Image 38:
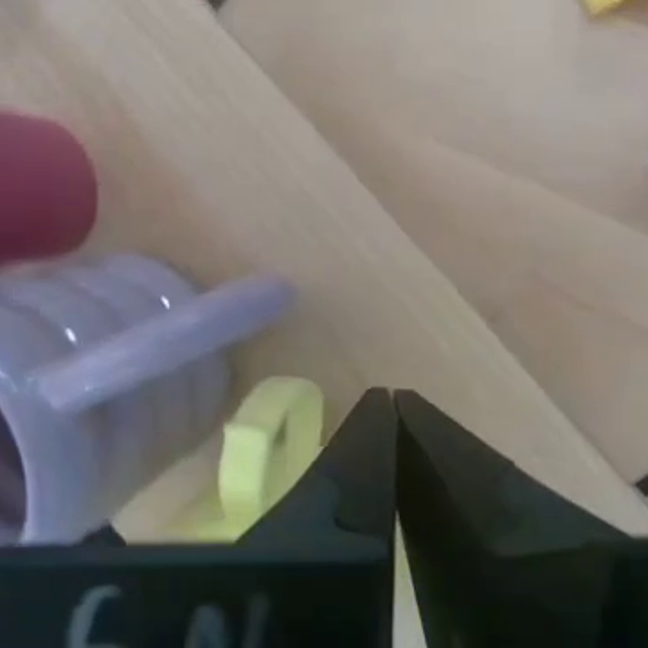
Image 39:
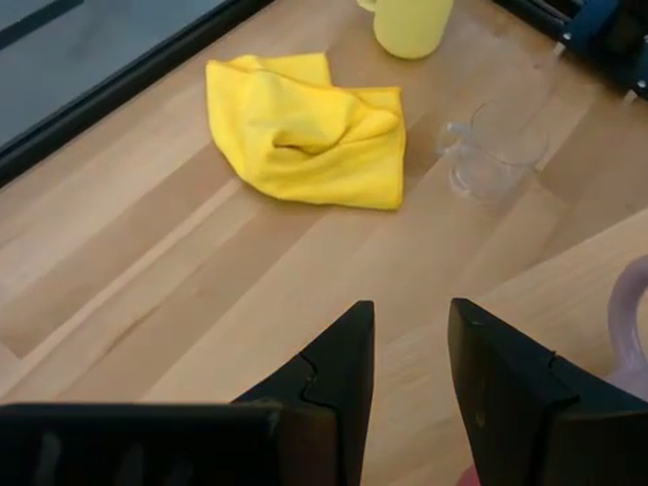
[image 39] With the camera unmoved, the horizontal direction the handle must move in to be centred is left.
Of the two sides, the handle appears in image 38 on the left.
